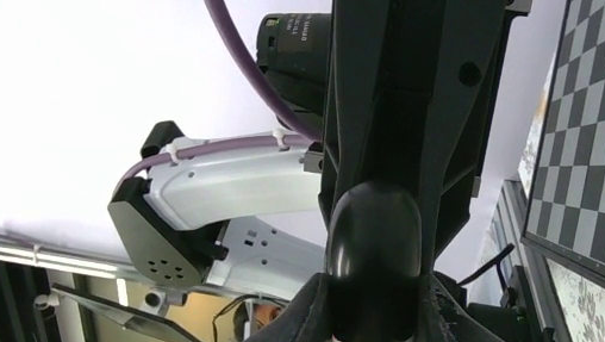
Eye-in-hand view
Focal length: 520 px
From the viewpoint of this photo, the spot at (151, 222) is 41.6 cm away.
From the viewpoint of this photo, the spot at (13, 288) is 296.0 cm away.
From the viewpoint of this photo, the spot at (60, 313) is 329.9 cm away.
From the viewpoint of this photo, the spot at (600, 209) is 35.5 cm away.
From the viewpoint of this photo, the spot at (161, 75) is 81.9 cm away.
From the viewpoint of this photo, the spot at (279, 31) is 29.9 cm away.
